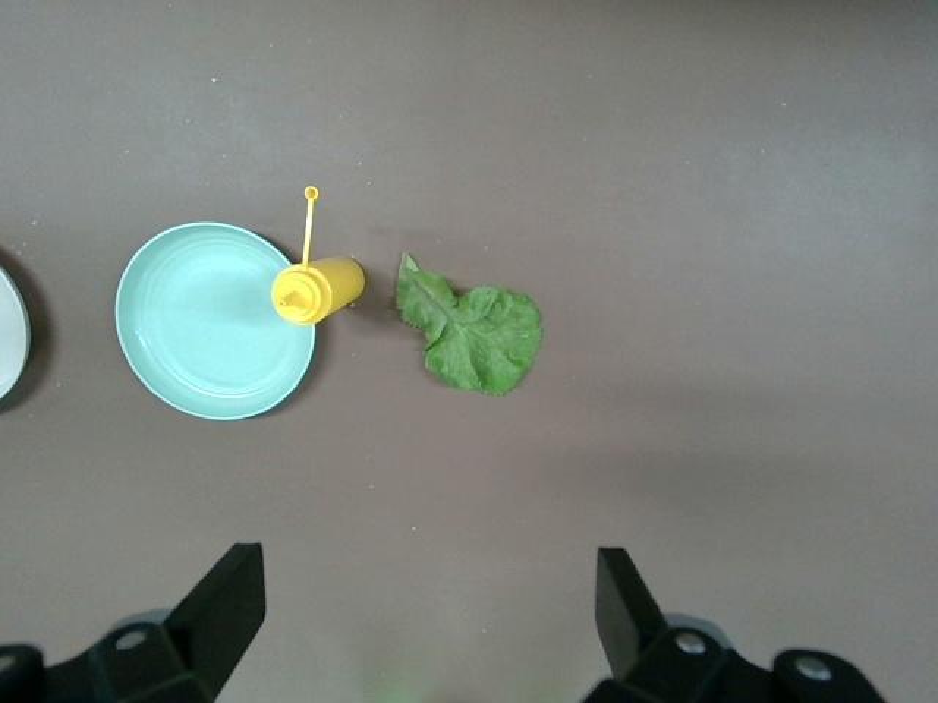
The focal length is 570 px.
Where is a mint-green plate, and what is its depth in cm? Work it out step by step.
Position in the image: (207, 343)
Endpoints: (174, 229), (249, 415)
Apparent size = √((249 - 174)² + (415 - 229)²) = 201 px
True size ≈ 19.7 cm
Distance = focal length · true size / apparent size = 570 · 19.7 / 201 = 55.9 cm
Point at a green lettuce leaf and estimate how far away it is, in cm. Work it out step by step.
Position in the image: (484, 333)
Endpoints: (399, 309), (533, 356)
Apparent size = √((533 - 399)² + (356 - 309)²) = 142 px
True size ≈ 14.5 cm
Distance = focal length · true size / apparent size = 570 · 14.5 / 142 = 58.2 cm
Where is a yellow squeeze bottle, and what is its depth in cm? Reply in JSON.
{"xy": [308, 292], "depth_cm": 42.4}
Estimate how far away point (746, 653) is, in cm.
66.2
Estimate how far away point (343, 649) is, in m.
0.667
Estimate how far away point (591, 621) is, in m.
0.655
